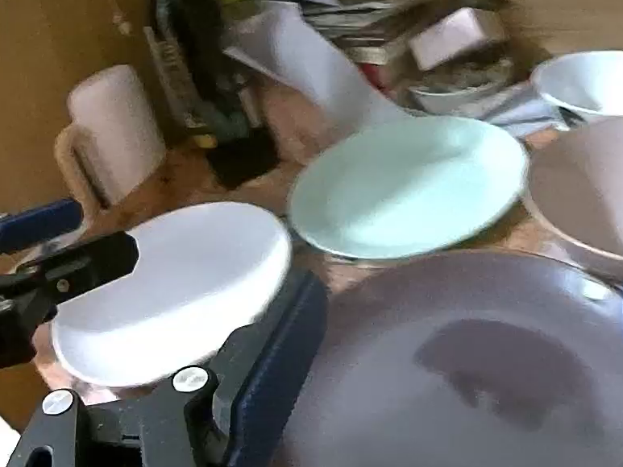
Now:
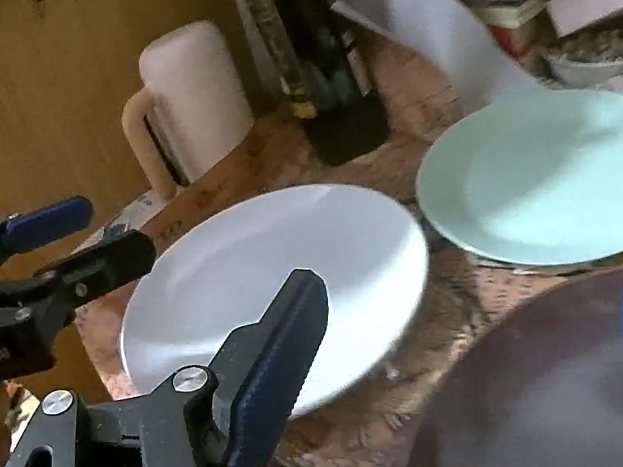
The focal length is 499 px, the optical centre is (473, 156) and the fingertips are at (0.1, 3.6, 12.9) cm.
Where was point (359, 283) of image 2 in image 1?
[231, 281]
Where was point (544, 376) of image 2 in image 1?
[366, 350]
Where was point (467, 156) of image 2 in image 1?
[335, 176]
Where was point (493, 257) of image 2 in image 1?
[346, 255]
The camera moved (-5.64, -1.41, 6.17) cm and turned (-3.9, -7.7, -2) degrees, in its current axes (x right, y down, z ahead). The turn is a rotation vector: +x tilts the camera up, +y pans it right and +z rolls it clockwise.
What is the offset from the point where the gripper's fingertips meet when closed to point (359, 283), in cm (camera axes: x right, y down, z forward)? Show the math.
In image 1: (231, 281)
Lens distortion: too large to triangulate
Depth ≈ 27.8 cm
Right of the camera ≈ -6.7 cm
Down from the camera ≈ 7.4 cm
From the fingertips = (right, down, depth) − fingertips = (-6.7, 7.4, 27.8) − (0.1, 3.6, 12.9) = (-6.8, 3.8, 14.9) cm
Is that point where the fingertips would close? no
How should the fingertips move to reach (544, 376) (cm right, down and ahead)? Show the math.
In image 1: (366, 350)
Lens distortion: too large to triangulate
Depth ≈ 19.7 cm
Right of the camera ≈ 3.0 cm
Down from the camera ≈ 9.4 cm
From the fingertips = (right, down, depth) − fingertips = (3.0, 9.4, 19.7) − (0.1, 3.6, 12.9) = (2.9, 5.8, 6.8) cm
Is that point where the fingertips would close? no
